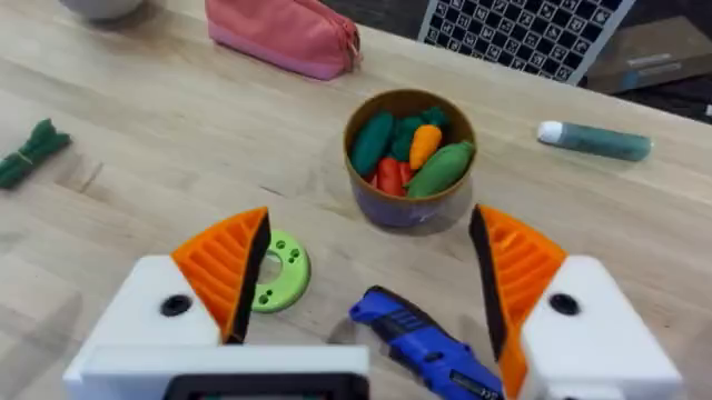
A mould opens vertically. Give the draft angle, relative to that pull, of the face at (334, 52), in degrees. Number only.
11
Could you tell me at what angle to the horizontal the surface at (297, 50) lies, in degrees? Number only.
70
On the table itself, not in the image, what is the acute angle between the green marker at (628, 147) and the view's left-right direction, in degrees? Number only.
14
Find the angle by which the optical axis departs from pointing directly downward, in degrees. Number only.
27
